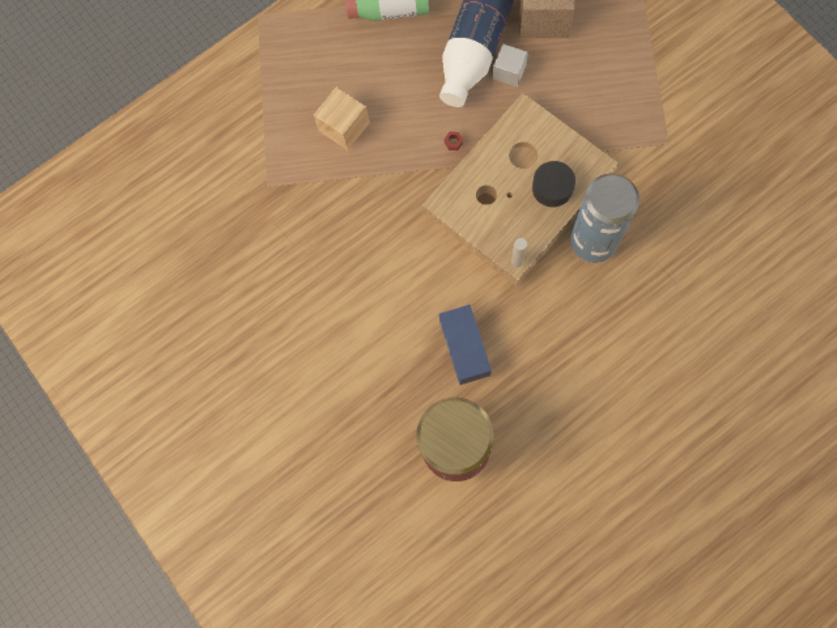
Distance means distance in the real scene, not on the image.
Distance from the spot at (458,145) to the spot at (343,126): 13.4 cm
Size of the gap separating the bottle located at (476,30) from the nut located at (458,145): 2.9 cm
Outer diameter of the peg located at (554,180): 4.6 cm
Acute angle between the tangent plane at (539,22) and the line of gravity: 0°
